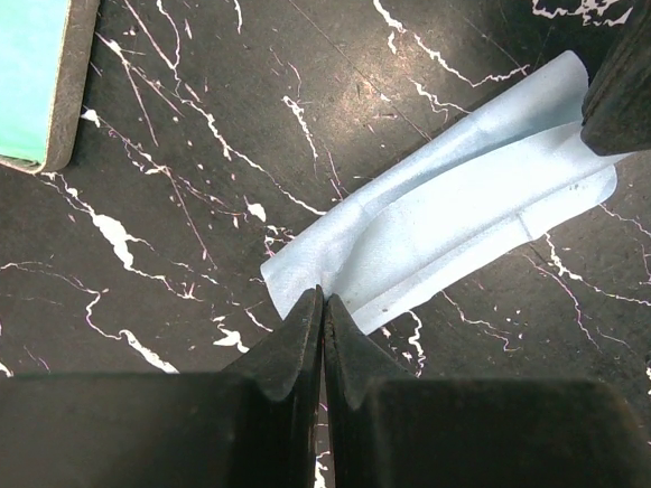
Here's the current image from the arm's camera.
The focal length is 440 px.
Is the camera more than 4.5 cm away from the spot at pixel [184, 422]?
(A) No
(B) Yes
(A)
What depth would a depth sensor at the camera report for the spot at pixel [72, 75]?
(A) 25.3 cm
(B) 17.4 cm
(B)
Please give distance of the spot at pixel [72, 75] from the spot at pixel [184, 422].
(A) 18.8 cm
(B) 8.7 cm
(C) 12.7 cm
(A)
depth of the spot at pixel [93, 157]
(A) 19.2 cm
(B) 72.9 cm
(C) 37.5 cm
(A)
What's the spatial distance between the spot at pixel [193, 22] and the spot at pixel [220, 312]?
(A) 7.7 cm
(B) 12.3 cm
(B)
Which is farther from the spot the photo was taken from, the spot at pixel [193, 22] or the spot at pixel [8, 238]?
(A) the spot at pixel [8, 238]
(B) the spot at pixel [193, 22]
(A)
Camera distance of the spot at pixel [220, 312]?
(A) 20.2 cm
(B) 10.9 cm
(C) 5.9 cm
(A)
